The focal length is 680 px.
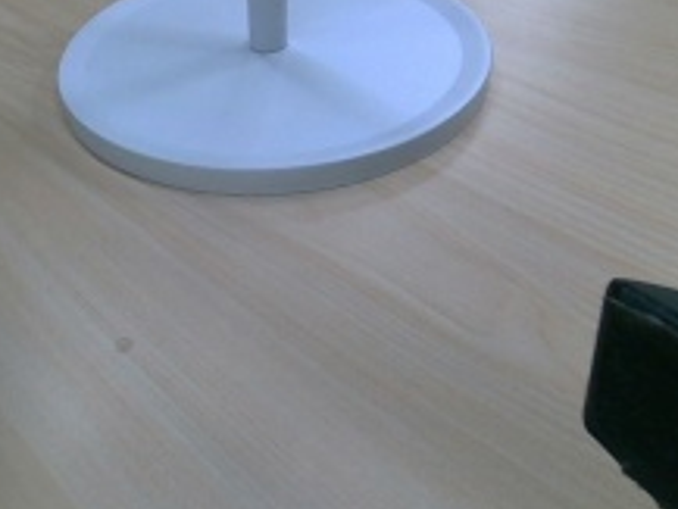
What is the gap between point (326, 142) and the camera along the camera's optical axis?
0.909ft

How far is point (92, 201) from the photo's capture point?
0.865 feet

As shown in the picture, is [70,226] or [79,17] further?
[79,17]

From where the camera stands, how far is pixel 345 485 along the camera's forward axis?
18.2 cm

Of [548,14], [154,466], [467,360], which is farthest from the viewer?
[548,14]

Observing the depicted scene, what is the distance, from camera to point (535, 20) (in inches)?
14.98

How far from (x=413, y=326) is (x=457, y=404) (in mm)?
30

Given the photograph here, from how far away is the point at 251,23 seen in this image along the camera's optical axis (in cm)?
32.8

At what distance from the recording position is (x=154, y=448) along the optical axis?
0.609 ft

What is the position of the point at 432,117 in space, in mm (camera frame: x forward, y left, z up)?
(292, -36, 56)

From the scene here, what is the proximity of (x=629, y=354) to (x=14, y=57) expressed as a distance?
14.13 inches

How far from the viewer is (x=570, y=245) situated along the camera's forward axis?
25.5cm

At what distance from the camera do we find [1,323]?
0.706ft

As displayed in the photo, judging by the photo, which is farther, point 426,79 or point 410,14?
point 410,14

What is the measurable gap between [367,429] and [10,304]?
0.128m

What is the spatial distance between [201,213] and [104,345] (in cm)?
7.0

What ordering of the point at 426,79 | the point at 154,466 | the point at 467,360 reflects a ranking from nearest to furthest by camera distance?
the point at 154,466, the point at 467,360, the point at 426,79

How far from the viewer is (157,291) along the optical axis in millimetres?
229

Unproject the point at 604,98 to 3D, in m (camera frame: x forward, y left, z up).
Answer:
(0.325, -0.114, 0.068)

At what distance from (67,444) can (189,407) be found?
1.45 inches

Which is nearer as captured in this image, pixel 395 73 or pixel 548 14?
pixel 395 73

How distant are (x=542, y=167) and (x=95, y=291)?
180mm

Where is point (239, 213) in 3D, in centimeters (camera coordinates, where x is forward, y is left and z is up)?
(26.1, 3.9, 1.6)
